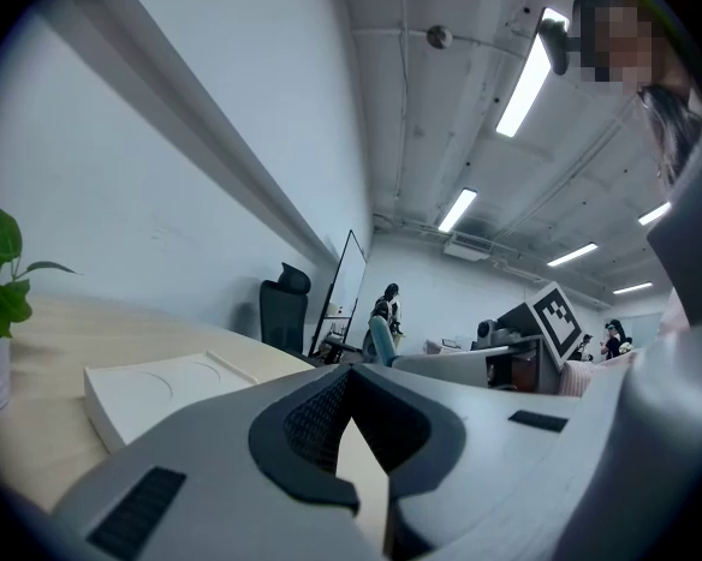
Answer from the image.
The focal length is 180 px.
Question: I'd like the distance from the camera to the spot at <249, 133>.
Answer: 21.9 inches

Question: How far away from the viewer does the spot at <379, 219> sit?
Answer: 157.7 inches

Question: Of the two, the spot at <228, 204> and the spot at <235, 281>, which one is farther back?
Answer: The spot at <235, 281>

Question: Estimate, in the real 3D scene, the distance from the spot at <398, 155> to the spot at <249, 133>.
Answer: 86.5 inches

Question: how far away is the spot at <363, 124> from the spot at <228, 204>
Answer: 78.2 inches

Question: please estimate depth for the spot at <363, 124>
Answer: 69.6 inches

